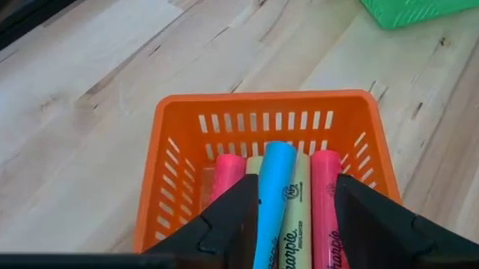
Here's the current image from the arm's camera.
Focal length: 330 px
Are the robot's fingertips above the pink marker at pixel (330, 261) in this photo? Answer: Yes.
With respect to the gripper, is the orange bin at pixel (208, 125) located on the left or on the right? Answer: Confirmed: left.
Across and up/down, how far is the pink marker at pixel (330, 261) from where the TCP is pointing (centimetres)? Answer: Correction is 2 centimetres to the right and 6 centimetres down.
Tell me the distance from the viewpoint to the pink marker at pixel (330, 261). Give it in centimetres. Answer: The camera is 16 centimetres from the pink marker at pixel (330, 261).
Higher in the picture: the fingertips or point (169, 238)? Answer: In the picture, the fingertips appear higher than point (169, 238).
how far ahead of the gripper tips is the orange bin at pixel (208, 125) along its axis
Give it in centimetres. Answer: About 7 centimetres.
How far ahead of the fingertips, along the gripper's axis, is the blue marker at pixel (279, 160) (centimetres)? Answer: About 6 centimetres.
